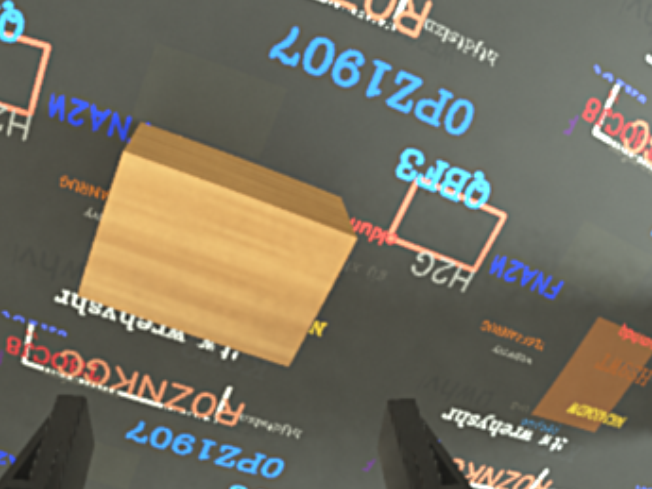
| range the spot at x=14, y=172 to the block at x=216, y=246 | 8 centimetres. |
| the block at x=216, y=246 depth value | 19 centimetres. |
| depth reading for the spot at x=628, y=480 | 32 centimetres. |
| the spot at x=628, y=206 z-depth | 24 centimetres. |
| the spot at x=628, y=480–the spot at x=16, y=340 distance | 33 centimetres. |
| the spot at x=14, y=172 distance from viewpoint | 20 centimetres. |
